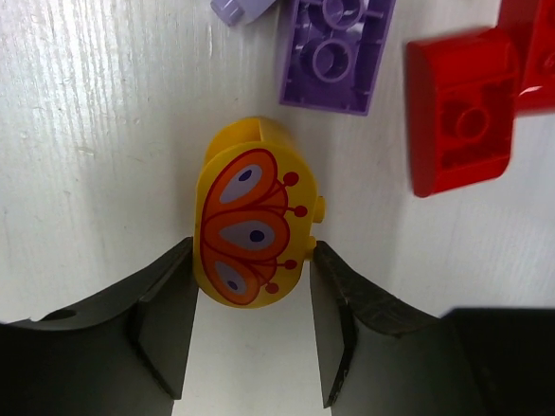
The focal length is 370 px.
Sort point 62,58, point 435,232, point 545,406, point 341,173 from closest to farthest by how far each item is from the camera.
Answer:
point 545,406
point 62,58
point 341,173
point 435,232

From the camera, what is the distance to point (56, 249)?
0.491ft

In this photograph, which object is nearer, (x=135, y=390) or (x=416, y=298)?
(x=135, y=390)

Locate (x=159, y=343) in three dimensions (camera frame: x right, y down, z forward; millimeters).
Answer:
(-30, 34, 93)

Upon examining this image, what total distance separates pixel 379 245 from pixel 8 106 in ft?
0.53

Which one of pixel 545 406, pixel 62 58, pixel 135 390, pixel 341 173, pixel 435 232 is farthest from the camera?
pixel 435 232

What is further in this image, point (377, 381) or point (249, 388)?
point (249, 388)

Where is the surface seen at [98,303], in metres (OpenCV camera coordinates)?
(-0.040, 0.021, 0.082)

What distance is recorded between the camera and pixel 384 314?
7.6cm

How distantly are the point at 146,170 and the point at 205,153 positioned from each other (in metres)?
0.03

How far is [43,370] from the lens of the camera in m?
0.05

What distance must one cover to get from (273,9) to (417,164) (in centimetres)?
8.3

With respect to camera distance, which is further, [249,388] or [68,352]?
[249,388]

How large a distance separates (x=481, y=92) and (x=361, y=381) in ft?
0.39

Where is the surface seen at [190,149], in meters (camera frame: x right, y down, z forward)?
(-0.034, -0.023, 0.143)

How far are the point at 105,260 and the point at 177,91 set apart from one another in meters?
0.08

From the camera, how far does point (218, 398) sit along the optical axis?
19.9 centimetres

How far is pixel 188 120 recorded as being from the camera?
13.9 centimetres

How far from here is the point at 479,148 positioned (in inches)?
5.68

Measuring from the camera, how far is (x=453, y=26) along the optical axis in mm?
142

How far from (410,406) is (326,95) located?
98 mm

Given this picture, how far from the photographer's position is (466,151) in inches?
5.66

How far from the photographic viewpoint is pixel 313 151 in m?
0.15
